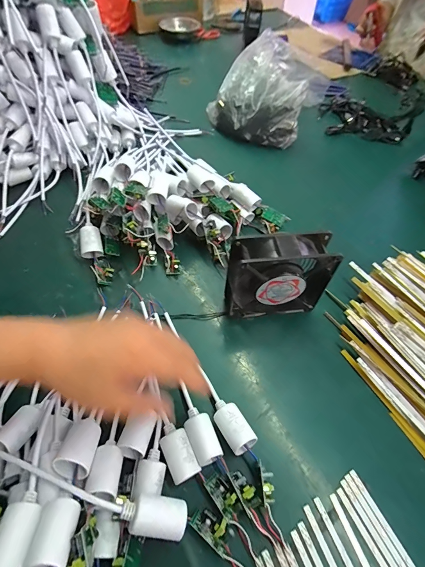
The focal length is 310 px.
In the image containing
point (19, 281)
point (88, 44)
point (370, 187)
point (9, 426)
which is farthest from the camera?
point (370, 187)

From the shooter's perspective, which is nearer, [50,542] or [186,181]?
[50,542]

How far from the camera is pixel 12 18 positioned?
1.508ft

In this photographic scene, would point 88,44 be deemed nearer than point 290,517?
No

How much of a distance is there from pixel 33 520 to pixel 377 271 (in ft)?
1.509

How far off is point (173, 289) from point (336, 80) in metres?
0.838

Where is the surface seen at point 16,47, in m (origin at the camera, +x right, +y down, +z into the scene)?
(-0.306, -0.368, 0.480)

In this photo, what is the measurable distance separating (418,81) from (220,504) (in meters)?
1.109

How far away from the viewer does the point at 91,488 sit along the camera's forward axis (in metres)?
0.259

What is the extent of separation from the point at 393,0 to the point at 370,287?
1.176 meters

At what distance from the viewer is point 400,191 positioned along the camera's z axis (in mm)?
613

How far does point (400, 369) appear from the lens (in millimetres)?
368

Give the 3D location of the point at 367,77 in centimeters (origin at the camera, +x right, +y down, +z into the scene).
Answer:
(45.1, -59.7, 89.3)

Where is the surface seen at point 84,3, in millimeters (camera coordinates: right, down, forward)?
(-214, -470, 516)

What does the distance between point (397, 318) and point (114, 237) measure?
0.417 metres

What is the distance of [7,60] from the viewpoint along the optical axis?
1.601ft

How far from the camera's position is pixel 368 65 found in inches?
36.19

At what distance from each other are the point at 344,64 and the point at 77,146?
2.703 feet

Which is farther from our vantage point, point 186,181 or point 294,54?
point 294,54

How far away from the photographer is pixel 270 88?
0.630 metres

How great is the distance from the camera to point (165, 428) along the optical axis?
1.036ft

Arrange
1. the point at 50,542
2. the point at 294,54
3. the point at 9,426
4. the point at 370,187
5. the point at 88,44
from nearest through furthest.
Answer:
the point at 50,542, the point at 9,426, the point at 88,44, the point at 370,187, the point at 294,54

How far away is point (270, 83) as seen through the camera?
640 mm
